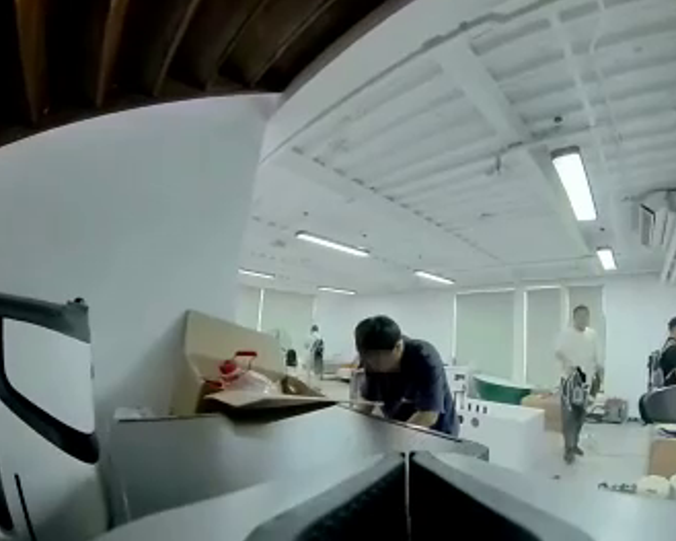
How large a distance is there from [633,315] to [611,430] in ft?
6.51

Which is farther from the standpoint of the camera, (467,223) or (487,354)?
(487,354)

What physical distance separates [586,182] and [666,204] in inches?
52.76

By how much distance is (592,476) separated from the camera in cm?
209.2

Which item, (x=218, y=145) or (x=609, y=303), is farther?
(x=609, y=303)

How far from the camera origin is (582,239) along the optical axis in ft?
10.20

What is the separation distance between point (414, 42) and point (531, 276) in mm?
4717

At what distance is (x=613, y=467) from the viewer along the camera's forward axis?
6.954ft

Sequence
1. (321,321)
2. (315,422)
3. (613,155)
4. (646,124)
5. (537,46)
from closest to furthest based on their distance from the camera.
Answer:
(315,422) < (537,46) < (646,124) < (613,155) < (321,321)

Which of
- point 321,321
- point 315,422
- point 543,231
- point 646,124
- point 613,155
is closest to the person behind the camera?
point 315,422

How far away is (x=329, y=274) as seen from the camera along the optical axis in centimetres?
536.9

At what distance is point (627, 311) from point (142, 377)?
6.19 m

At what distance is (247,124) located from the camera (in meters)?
1.82

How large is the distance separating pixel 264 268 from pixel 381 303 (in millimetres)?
2343

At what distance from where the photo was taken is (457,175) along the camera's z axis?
2742 mm

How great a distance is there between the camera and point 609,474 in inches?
79.57

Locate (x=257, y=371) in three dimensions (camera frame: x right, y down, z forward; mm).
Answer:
(-422, 507, 1558)

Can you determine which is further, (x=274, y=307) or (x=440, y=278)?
(x=274, y=307)

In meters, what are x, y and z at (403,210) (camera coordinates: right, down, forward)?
(0.760, -0.718, 3.613)

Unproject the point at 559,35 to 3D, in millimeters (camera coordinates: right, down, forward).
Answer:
(903, -1079, 993)

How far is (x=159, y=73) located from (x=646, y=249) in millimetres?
5567

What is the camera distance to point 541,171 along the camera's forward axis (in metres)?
2.01

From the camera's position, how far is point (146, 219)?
1.44 meters
